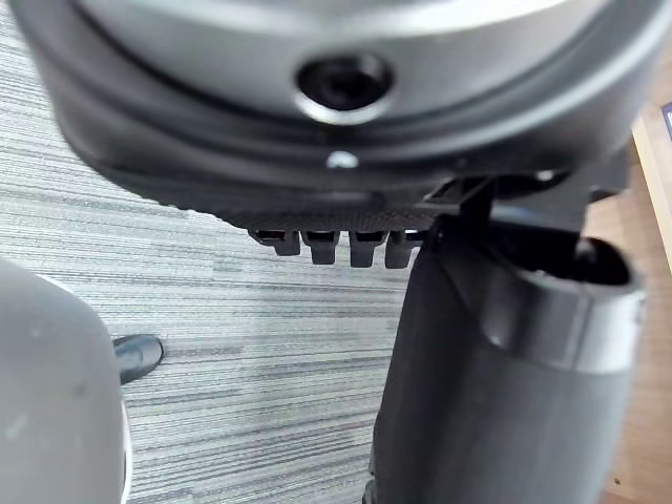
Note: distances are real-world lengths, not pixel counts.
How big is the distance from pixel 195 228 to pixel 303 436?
0.427 meters

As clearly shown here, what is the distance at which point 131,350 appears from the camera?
0.456 m

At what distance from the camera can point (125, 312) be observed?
0.489 metres

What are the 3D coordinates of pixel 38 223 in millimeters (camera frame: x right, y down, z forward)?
(-459, -71, 458)

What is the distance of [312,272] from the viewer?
647 mm

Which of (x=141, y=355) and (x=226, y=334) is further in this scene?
(x=226, y=334)

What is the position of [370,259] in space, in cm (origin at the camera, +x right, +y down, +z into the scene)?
(0.9, -0.5, 14.3)

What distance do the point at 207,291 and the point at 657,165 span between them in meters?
0.757

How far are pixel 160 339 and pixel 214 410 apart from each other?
0.479 feet

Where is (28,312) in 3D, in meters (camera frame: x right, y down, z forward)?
(-0.146, 0.019, 0.141)

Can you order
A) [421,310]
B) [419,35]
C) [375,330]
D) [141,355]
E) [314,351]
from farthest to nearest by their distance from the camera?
[375,330], [314,351], [141,355], [421,310], [419,35]

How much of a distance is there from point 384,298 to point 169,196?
0.672 m

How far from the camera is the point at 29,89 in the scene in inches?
18.79

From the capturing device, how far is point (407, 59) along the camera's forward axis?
43mm

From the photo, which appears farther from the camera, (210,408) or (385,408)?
(210,408)

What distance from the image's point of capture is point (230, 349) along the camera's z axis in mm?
550

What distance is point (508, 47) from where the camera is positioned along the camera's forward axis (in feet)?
0.138

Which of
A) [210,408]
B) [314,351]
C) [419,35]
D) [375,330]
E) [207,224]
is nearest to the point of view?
[419,35]

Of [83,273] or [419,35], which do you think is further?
[83,273]

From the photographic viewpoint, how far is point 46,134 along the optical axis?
48.0 centimetres

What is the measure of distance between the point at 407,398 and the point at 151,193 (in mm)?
64

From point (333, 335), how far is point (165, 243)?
35.1 cm

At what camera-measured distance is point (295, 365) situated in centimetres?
59.9
